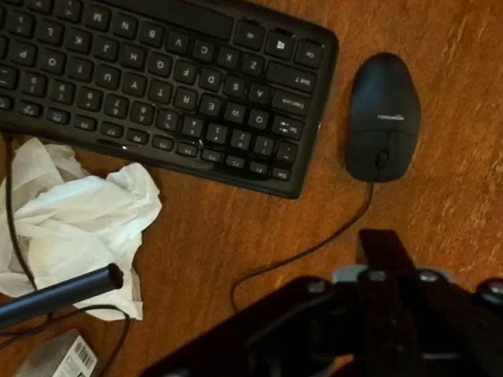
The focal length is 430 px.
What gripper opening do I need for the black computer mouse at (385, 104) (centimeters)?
approx. 5.8 cm

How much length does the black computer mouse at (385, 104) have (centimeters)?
approx. 10.5 cm

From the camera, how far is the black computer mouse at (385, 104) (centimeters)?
approx. 34.3 cm

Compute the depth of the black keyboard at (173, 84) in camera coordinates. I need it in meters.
approx. 0.326 m

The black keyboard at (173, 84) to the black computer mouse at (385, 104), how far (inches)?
approx. 6.5 in

